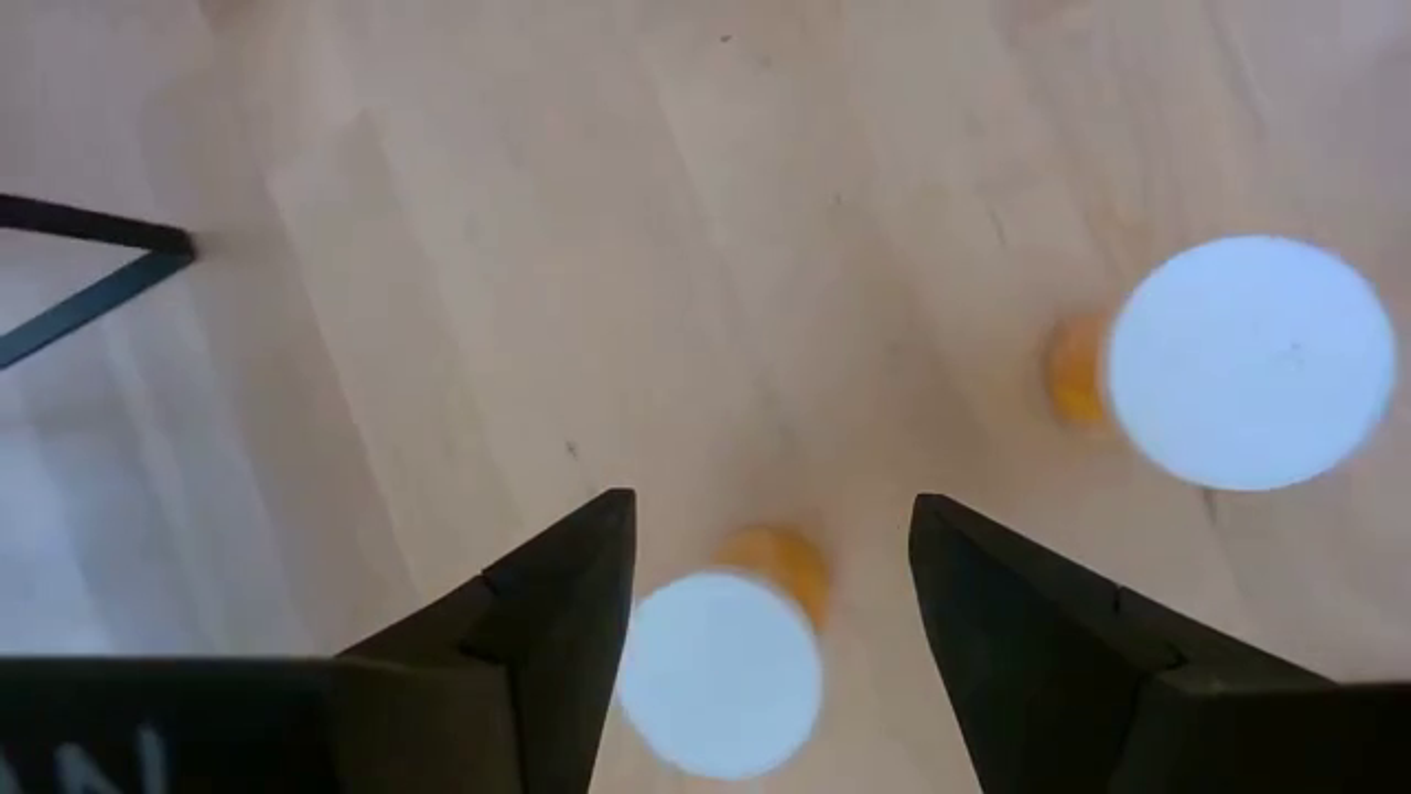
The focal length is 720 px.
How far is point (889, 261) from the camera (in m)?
0.202
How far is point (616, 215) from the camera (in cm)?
22.1
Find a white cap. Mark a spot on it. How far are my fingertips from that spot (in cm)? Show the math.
Where the fingertips would meet: pixel (777, 528), depth: about 11.0 cm
White cap: pixel (1251, 342), depth: about 12.3 cm
Ahead = object depth - fingertip depth = 12.3 - 11.0 = 1.3 cm
Right of the fingertips: about 8.4 cm
Down from the fingertips: about -3.0 cm
Distance = sqrt(ahead^2 + right^2 + down^2) = sqrt(1.3^2 + 8.4^2 + (-3.0)^2) = 9.0 cm
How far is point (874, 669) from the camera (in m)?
0.207
